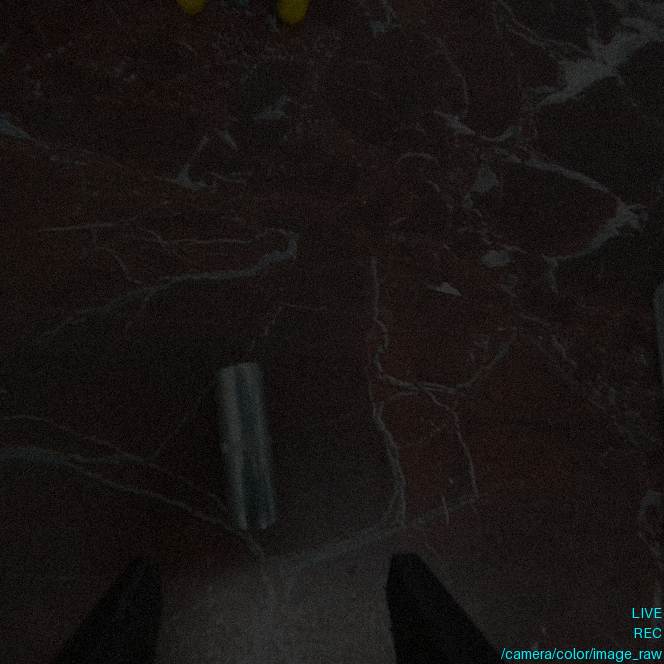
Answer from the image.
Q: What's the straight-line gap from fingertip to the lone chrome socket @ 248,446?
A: Approximately 0.04 meters.
